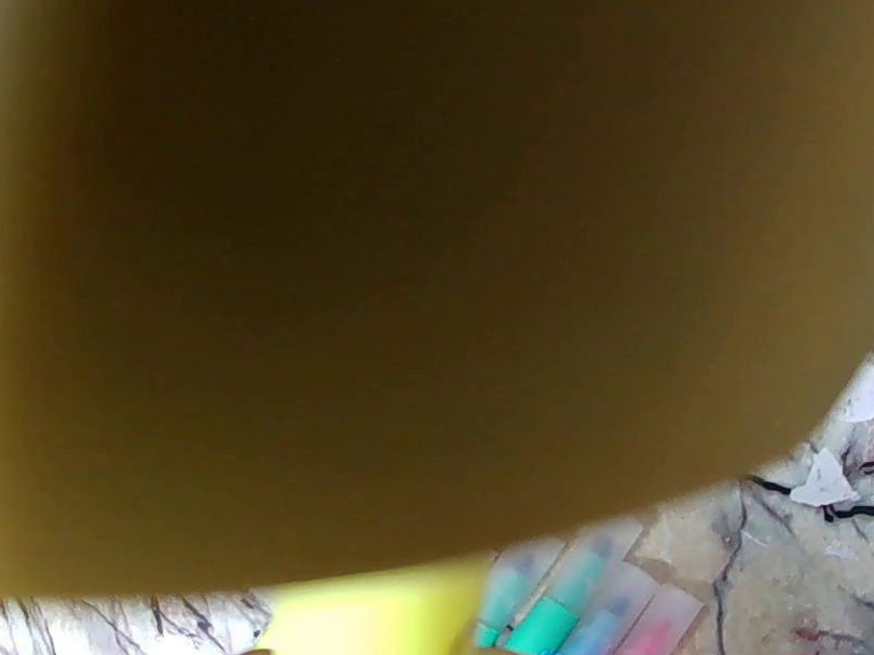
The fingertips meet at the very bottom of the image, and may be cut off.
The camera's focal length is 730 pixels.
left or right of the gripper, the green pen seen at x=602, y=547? Right.
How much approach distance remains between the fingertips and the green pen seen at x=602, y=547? ~90 mm.
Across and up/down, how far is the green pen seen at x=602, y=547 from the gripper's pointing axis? Right by 68 mm, then down by 93 mm.
